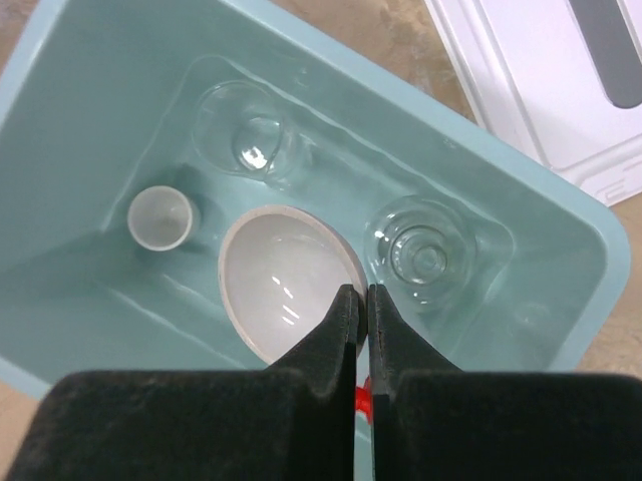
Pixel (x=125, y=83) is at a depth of 258 millimeters.
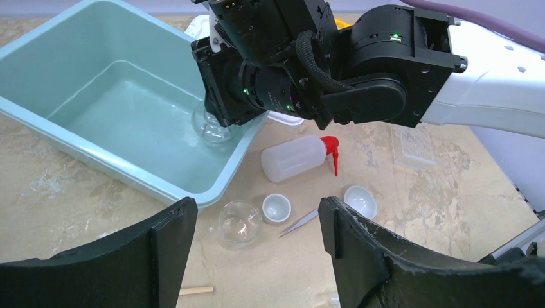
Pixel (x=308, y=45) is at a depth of 181 millimeters.
